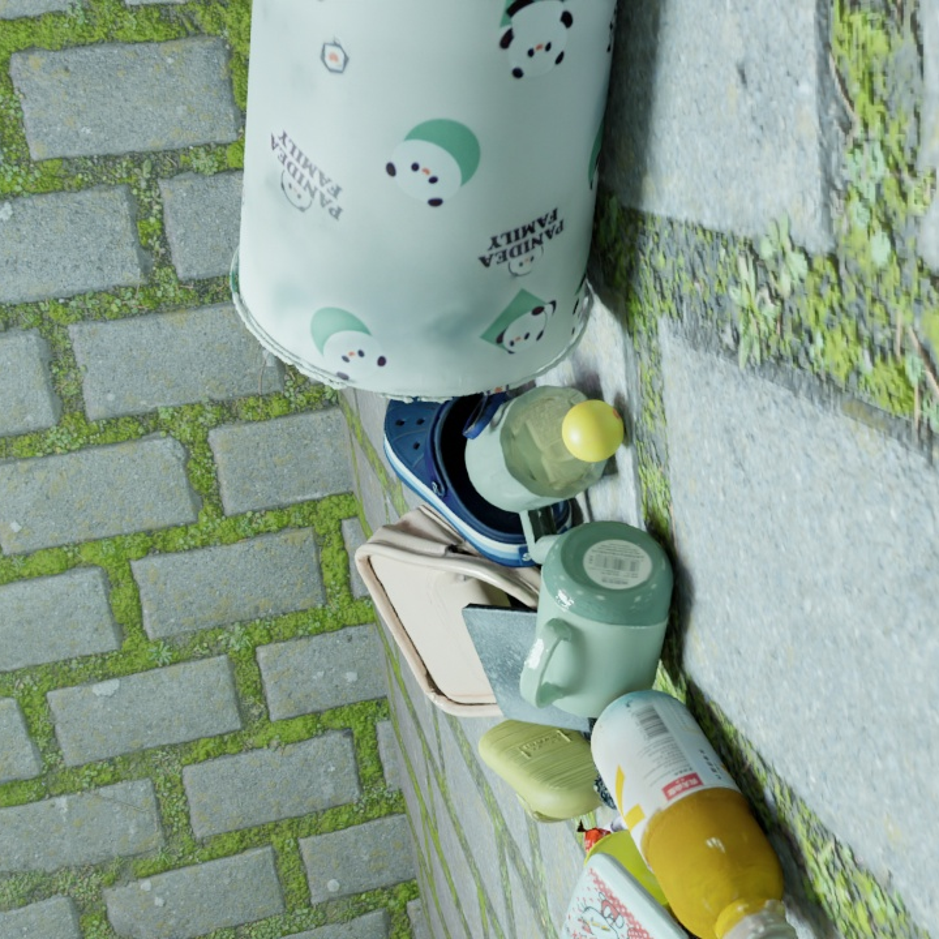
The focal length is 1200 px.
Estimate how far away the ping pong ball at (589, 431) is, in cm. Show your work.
Edges: (592, 399), (592, 463)
True size ~ 4.2 cm
Size in the image = 463 - 399 = 64 px
Depth = focal length * true size / size in the image = 1200 * 4.2 / 64 = 78.8 cm
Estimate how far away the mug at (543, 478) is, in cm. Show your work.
Edges: (620, 418), (524, 559)
True size ~ 12.1 cm
Size in the image = sqrt((620 - 524)**2 + (559 - 418)**2) = 171 px
Depth = focal length * true size / size in the image = 1200 * 12.1 / 171 = 84.9 cm
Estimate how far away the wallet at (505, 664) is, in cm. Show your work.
Edges: (462, 610), (590, 730)
True size ~ 13.9 cm
Size in the image = sqrt((590 - 462)**2 + (730 - 610)**2) = 175 px
Depth = focal length * true size / size in the image = 1200 * 13.9 / 175 = 95.3 cm
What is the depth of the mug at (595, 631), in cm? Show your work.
Edges: (618, 521), (579, 717)
True size ~ 12.5 cm
Size in the image = sqrt((618 - 579)**2 + (717 - 521)**2) = 200 px
Depth = focal length * true size / size in the image = 1200 * 12.5 / 200 = 75.0 cm
